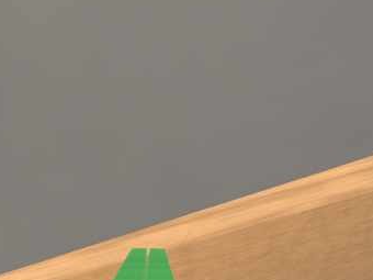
Depth check: is the point at 203,157 in front of the point at 156,107 from the camera's point of view? no
Can you measure the point at 54,89 to the point at 328,70, in centimetres? Answer in a sentence. I'd say 10.6 centimeters.
Seen from the camera, which is farther off, the point at 328,70 or the point at 54,89? Tell me briefly. the point at 328,70
